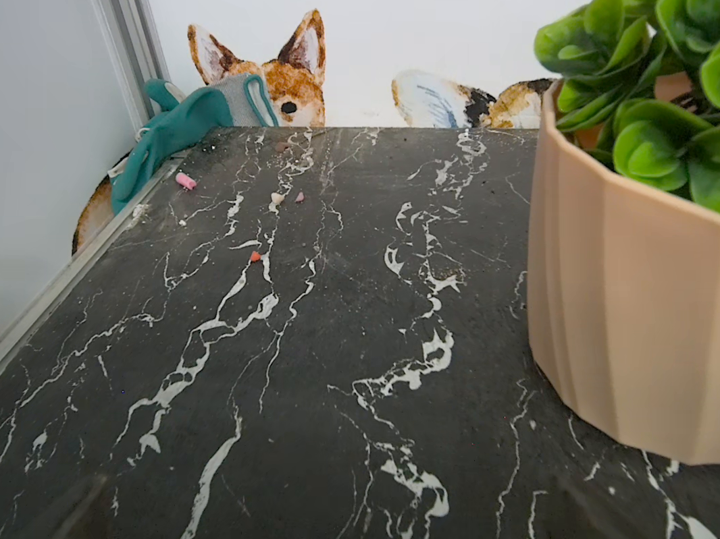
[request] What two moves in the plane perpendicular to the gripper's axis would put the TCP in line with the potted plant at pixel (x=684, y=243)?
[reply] right 9.8 cm / up 3.1 cm
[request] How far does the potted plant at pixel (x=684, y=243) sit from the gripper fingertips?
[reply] 11.4 cm
